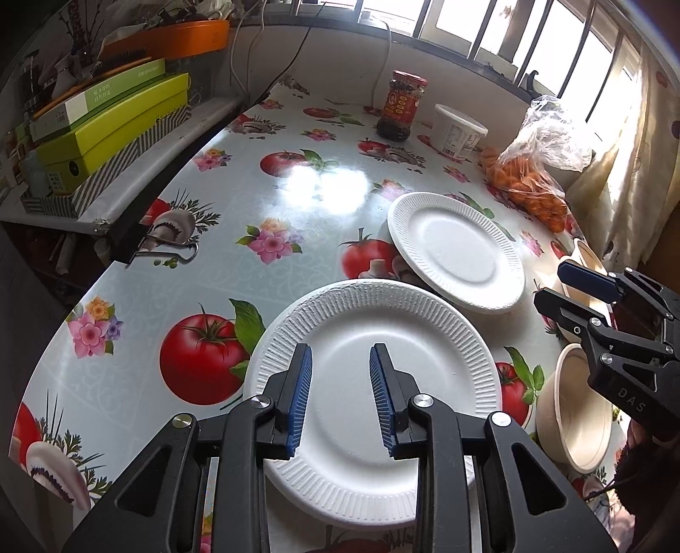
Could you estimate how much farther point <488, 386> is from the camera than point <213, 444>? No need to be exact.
9 cm

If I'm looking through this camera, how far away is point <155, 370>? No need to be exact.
14 cm

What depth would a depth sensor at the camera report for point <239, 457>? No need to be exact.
5 cm

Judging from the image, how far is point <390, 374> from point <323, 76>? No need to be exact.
64 cm

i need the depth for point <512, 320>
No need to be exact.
23 cm

